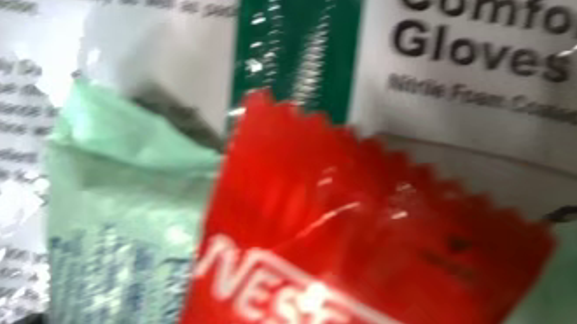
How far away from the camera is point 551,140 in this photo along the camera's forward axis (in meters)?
0.075

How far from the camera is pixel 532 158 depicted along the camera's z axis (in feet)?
0.246

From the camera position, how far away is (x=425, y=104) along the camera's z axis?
0.252 feet

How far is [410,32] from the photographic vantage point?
0.077 meters

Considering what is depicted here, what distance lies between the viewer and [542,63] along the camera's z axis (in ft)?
0.242

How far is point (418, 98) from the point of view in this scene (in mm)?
77

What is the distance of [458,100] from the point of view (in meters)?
0.076

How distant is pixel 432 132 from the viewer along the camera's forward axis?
7.7 centimetres

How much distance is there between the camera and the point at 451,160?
76mm
